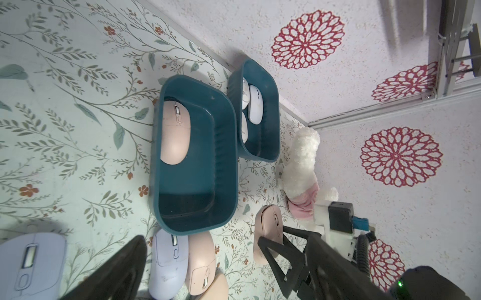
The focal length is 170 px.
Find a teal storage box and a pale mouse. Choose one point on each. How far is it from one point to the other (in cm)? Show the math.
Teal storage box: at (193, 196), depth ~ 34.0 cm
Pale mouse: at (176, 117), depth ~ 29.6 cm
Difference in the image plane ~ 14.4 cm
Depth difference = 34.0 - 29.6 = 4.4 cm
Total distance = sqrt(difference in the image plane**2 + depth difference**2) = sqrt(14.4**2 + 4.4**2) = 15.1 cm
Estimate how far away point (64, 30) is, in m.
0.241
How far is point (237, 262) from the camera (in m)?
0.393
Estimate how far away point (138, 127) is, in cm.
29.1
